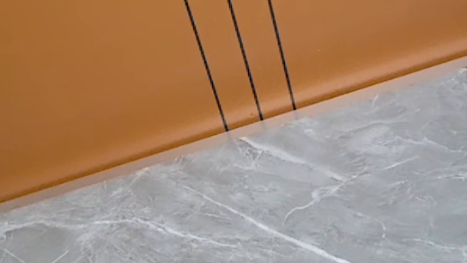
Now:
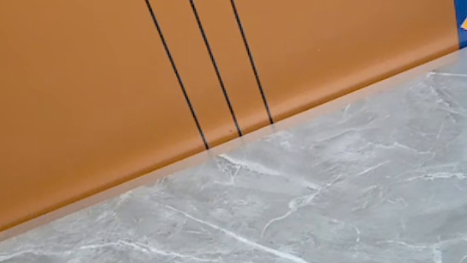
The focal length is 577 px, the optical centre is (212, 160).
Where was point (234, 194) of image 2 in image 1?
[255, 179]
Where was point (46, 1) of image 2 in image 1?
out of view
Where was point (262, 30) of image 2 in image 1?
[292, 12]
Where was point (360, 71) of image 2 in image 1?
[389, 62]
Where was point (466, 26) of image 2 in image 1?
out of view
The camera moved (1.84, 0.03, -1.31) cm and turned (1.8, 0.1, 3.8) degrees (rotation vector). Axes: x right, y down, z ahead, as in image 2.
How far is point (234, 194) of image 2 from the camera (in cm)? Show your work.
Match in image 1: (255, 179)
Lens distortion: small
Corrected for the turn = (255, 179) rotated by (-1.8, -0.1, -3.8) degrees = (256, 194)
Disparity in x = 256 - 234 = 22 px
Pixels from centre = 256 - 212 = 44 px
Depth = (focal length * move right - pixels from centre * move ahead) / disparity = (577 * 1.84 - 44 * (-1.31)) / 22 = (1061.68 - (-57.64)) / 22 = 1119.32 / 22 = 50.9 cm
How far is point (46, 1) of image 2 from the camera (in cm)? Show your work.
Match in image 1: out of view, so can't triangulate
Depth ~ 51.7 cm
